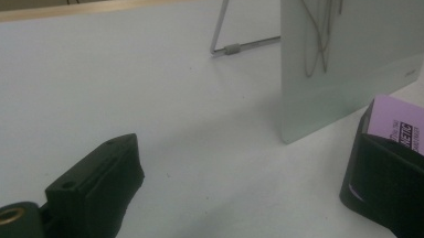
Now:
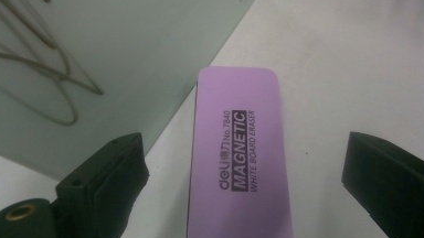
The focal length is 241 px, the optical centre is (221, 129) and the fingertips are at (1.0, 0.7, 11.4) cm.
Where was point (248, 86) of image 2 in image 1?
[416, 115]
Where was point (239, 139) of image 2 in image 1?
[405, 138]
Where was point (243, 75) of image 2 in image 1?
[412, 108]
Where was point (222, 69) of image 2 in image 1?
[397, 100]
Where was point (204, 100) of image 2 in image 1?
[379, 110]
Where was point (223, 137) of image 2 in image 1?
[392, 132]
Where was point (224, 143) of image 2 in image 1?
[393, 135]
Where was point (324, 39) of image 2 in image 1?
out of view
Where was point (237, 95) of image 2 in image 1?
[406, 117]
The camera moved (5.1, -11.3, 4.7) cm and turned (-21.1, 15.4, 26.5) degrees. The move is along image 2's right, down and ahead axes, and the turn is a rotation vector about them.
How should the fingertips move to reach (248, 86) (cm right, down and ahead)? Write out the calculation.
Same point in image 1: (416, 115)
Lens distortion: small
Without the rotation = (416, 115) rotated by (21.1, -15.4, -26.5) degrees = (303, -42)
Parallax in y = -42 - 86 = -128 px
Pixels from centre = -42 - 129 = -171 px
Depth = (focal length × move down - pixels from centre × move ahead) / parallax = (241 × (-11.3) - (-171) × 4.7) / (-128) = (-2723.3 - (-803.7)) / (-128) = -1919.6 / (-128) = 15.0 cm
Right of the camera = (x - centre x) × depth / focal length = (248 - 221) × 15.0 / 241 = 1.7 cm
Down from the camera = (y - centre y) × depth / focal length = (86 - 129) × 15.0 / 241 = -2.7 cm
From the fingertips = (right, down, depth) - fingertips = (1.7, -2.7, 15.0) - (1.0, 0.7, 11.4) = (0.7, -3.4, 3.6) cm
Between the fingers? no
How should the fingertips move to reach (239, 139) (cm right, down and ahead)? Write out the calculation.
Same point in image 1: (405, 138)
Lens distortion: small
Without the rotation = (405, 138) rotated by (21.1, -15.4, -26.5) degrees = (300, -14)
Parallax in y = -14 - 139 = -153 px
Pixels from centre = -14 - 129 = -143 px
Depth = (focal length × move down - pixels from centre × move ahead) / parallax = (241 × (-11.3) - (-143) × 4.7) / (-153) = (-2723.3 - (-672.1)) / (-153) = -2051.2 / (-153) = 13.4 cm
Right of the camera = (x - centre x) × depth / focal length = (239 - 221) × 13.4 / 241 = 1.0 cm
Down from the camera = (y - centre y) × depth / focal length = (139 - 129) × 13.4 / 241 = 0.6 cm
From the fingertips = (right, down, depth) - fingertips = (1.0, 0.6, 13.4) - (1.0, 0.7, 11.4) = (0.0, -0.1, 2.0) cm
Between the fingers? no
